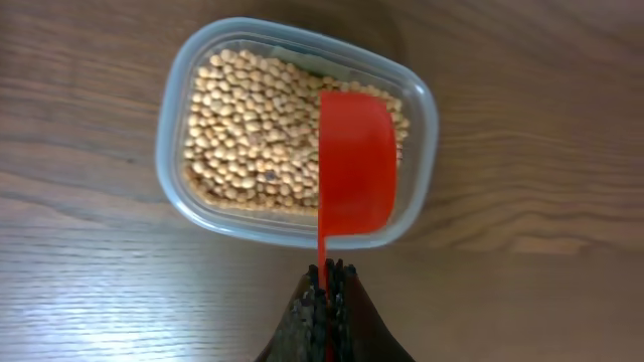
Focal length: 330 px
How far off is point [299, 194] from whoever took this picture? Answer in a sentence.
It's 212 mm away.
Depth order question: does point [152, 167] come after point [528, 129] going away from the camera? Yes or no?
No.
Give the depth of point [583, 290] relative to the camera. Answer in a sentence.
The depth is 383 mm.
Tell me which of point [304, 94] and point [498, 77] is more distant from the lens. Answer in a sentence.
The farther one is point [498, 77].
